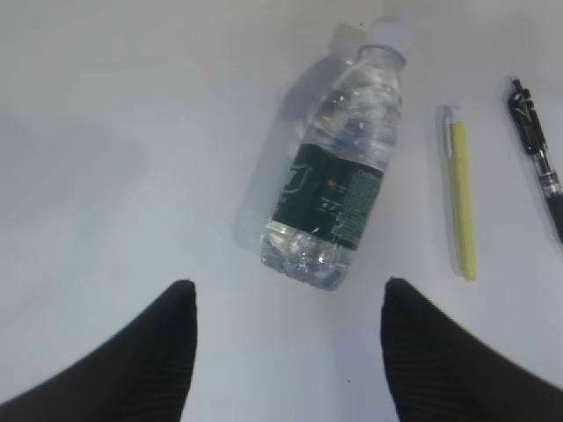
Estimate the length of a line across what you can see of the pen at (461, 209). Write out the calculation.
True size: about 12.7 cm
Opposite edges: (452, 108), (468, 279)
Apparent size = sqrt((468 - 452)^2 + (279 - 108)^2) = 172 px
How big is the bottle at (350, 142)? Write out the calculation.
True size: about 17.7 cm
Opposite edges: (294, 277), (400, 25)
Apparent size = sqrt((400 - 294)^2 + (277 - 25)^2) = 273 px
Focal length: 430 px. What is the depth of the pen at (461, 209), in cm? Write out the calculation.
Depth = focal length * true size / apparent size = 430 * 12.7 / 172 = 31.8 cm
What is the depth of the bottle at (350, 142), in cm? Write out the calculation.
Depth = focal length * true size / apparent size = 430 * 17.7 / 273 = 27.9 cm
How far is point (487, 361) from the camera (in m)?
0.078
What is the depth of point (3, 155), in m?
0.301
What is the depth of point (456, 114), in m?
0.327
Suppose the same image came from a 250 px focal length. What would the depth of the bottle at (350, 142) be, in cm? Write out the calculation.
Depth = focal length * true size / apparent size = 250 * 17.7 / 273 = 16.2 cm
